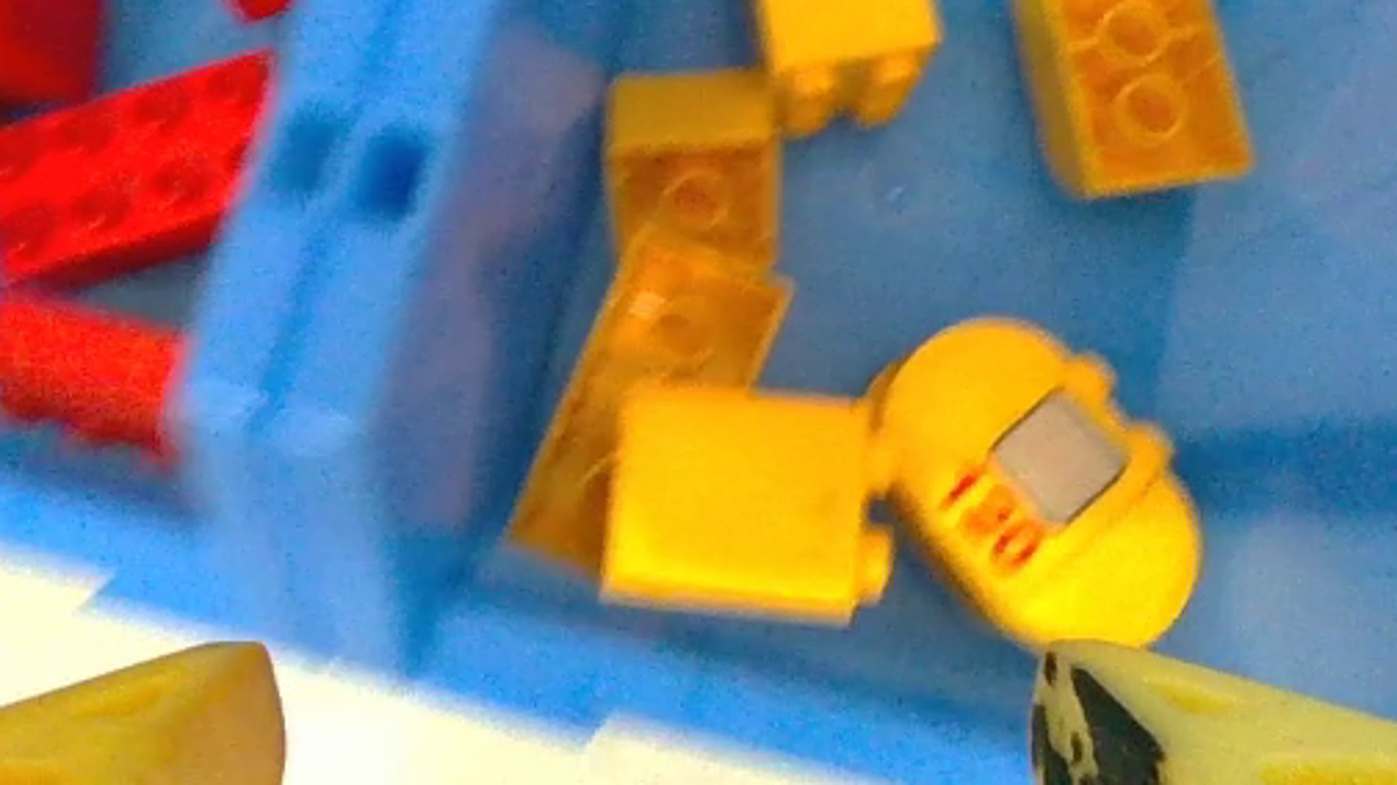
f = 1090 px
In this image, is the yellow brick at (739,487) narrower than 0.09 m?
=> Yes.
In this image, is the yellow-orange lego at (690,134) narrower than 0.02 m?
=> No.
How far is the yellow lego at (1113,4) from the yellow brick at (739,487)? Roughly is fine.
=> The Euclidean distance from the yellow lego at (1113,4) to the yellow brick at (739,487) measures 0.13 m.
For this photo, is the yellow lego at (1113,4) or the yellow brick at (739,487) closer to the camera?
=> Of the yellow lego at (1113,4) and the yellow brick at (739,487), nearest the camera position is the yellow brick.
